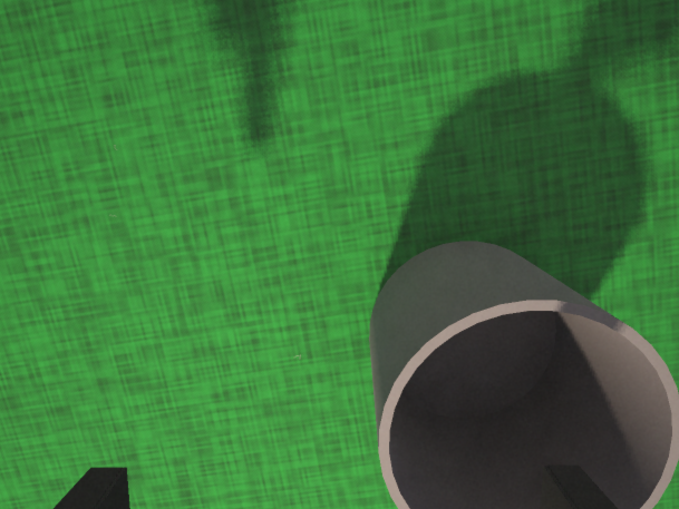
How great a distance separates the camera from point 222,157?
0.21 metres

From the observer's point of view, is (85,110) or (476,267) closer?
(476,267)

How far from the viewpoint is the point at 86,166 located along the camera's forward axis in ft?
0.68

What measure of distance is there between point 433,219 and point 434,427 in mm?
90

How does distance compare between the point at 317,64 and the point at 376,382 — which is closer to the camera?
the point at 376,382

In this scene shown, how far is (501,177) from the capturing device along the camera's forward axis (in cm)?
20.4

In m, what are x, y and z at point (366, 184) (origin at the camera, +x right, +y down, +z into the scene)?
(0.011, -0.030, 0.206)

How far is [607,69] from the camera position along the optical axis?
0.19 m

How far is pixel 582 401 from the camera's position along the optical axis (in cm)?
18.5

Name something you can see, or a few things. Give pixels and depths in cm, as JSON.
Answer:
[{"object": "mug", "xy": [512, 390], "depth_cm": 22.0}]

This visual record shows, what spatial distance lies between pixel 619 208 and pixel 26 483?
0.31 meters

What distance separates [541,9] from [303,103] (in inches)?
3.95

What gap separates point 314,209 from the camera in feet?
0.69

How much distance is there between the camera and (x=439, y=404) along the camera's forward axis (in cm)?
22.3

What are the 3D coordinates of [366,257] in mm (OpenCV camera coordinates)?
(12, 1, 213)

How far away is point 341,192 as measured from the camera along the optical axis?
207 mm

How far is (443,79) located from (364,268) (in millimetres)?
85

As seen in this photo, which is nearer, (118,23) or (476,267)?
(476,267)
